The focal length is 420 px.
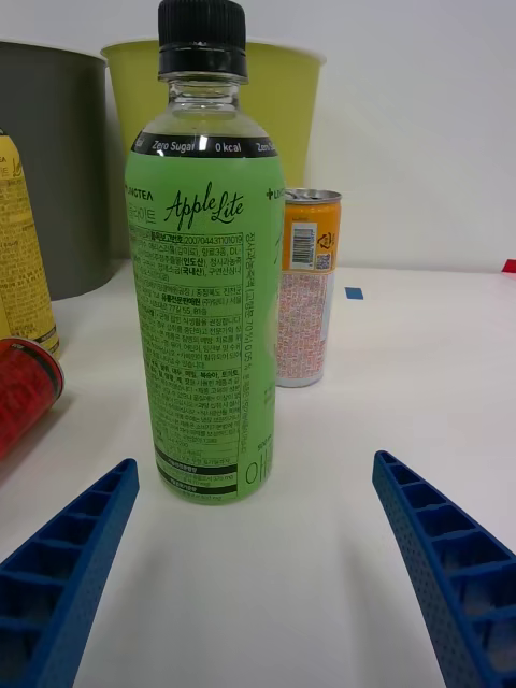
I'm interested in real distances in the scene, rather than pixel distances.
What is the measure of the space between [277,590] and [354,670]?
0.04 m

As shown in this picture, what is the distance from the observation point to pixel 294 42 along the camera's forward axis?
463 mm

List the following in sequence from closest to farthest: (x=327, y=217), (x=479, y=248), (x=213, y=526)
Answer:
(x=213, y=526) → (x=327, y=217) → (x=479, y=248)

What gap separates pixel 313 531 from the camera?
0.661ft

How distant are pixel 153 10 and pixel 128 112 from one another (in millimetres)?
182

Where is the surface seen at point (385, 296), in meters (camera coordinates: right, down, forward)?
(0.148, -0.056, 0.483)

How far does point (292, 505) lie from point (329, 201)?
0.17 metres

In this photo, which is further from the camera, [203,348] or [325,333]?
[325,333]

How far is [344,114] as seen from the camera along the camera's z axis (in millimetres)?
496

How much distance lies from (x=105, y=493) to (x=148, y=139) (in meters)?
0.12

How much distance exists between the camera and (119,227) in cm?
55.6

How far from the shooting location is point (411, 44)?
0.46m

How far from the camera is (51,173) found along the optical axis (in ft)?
1.29

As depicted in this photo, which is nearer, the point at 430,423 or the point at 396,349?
the point at 430,423

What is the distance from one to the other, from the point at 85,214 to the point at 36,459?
11.30 inches

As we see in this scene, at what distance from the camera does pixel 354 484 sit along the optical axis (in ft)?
0.75

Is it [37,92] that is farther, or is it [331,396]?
[37,92]

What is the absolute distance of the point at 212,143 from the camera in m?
0.14

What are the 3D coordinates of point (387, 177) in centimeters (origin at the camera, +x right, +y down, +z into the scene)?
(16.5, -21.0, 52.8)

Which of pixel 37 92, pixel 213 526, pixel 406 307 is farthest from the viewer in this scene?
pixel 406 307

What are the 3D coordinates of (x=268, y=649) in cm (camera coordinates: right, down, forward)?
(0.4, 11.3, 15.5)

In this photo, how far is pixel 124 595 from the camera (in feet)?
0.56

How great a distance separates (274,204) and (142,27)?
0.45 metres
